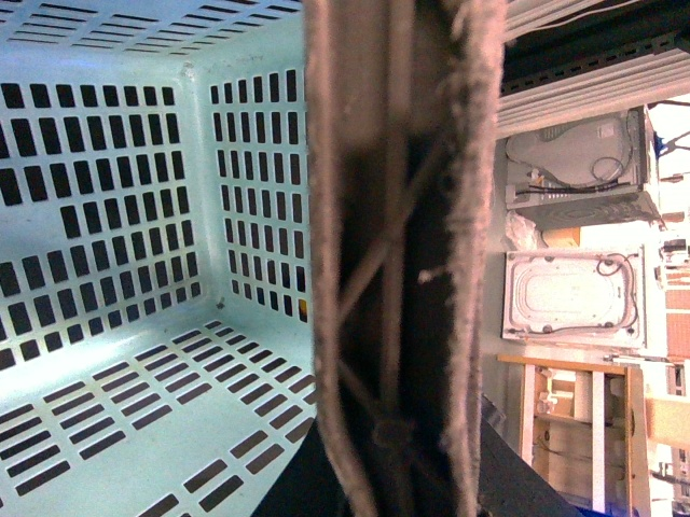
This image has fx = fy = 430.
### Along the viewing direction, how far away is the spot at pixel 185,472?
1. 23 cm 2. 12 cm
1. 23 cm

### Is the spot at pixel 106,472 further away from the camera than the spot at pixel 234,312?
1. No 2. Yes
1. No

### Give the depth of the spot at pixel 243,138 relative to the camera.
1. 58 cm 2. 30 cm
2. 30 cm

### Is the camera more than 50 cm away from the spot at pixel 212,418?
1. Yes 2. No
2. No

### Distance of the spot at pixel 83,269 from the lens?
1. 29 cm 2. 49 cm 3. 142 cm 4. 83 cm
1. 29 cm

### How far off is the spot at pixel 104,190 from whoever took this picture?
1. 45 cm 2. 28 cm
2. 28 cm

